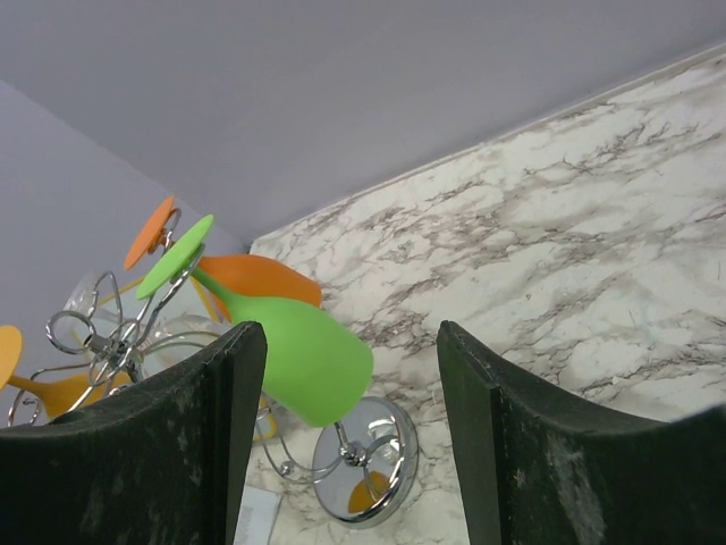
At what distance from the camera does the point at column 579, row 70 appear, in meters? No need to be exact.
The point at column 579, row 70 sits about 0.59 meters away.
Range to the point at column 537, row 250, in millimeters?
That's 538 millimeters.
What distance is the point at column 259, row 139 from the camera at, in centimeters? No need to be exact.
Close to 79 centimeters.
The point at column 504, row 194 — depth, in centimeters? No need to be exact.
That's 62 centimeters.
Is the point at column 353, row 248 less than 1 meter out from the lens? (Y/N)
Y
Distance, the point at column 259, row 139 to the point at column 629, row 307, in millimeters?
Roughly 634 millimeters.
